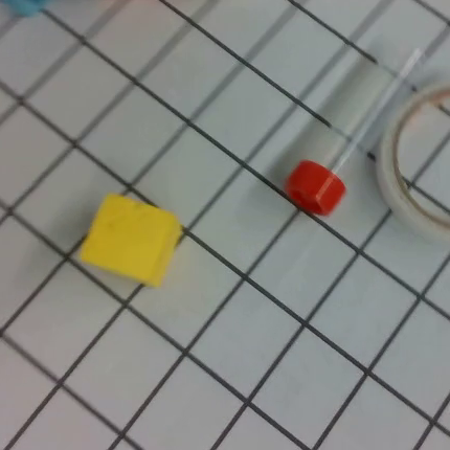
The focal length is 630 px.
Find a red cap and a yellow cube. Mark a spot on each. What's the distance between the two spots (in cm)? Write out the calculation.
Red cap: at (314, 187), depth ~ 32.5 cm
Yellow cube: at (132, 238), depth ~ 30.6 cm
Offset across the image ~ 9.2 cm
Depth offset = 32.5 - 30.6 = 1.9 cm
Straight-line distance = sqrt(offset across the image**2 + depth offset**2) = sqrt(9.2**2 + 1.9**2) = 9.4 cm
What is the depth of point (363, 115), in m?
0.367
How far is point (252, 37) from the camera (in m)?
0.380
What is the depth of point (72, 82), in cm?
36.8
